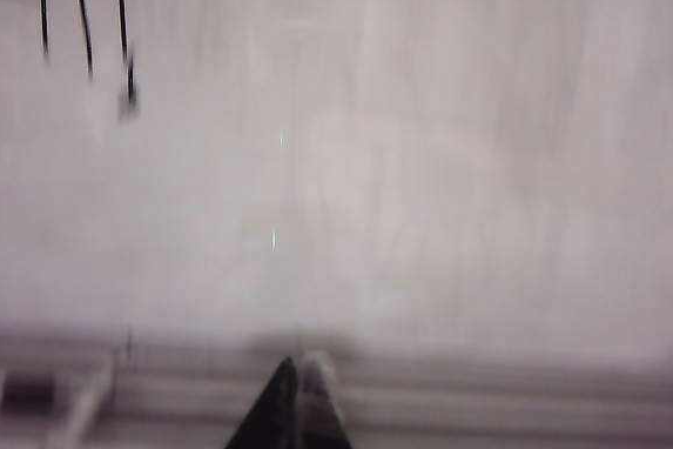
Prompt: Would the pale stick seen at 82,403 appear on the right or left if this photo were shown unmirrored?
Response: Left

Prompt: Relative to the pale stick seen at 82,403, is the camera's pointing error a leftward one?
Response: No

